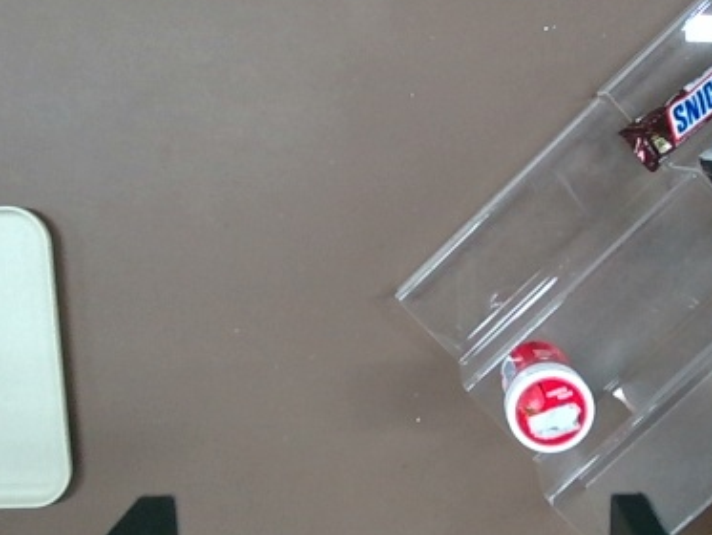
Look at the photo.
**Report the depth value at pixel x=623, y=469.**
21.4 inches

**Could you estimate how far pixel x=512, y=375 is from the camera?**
18.0 inches

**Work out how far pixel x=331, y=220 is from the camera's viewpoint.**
24.7 inches

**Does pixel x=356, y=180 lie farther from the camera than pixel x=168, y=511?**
yes

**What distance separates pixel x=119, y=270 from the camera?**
25.9 inches

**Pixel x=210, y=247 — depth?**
25.3 inches

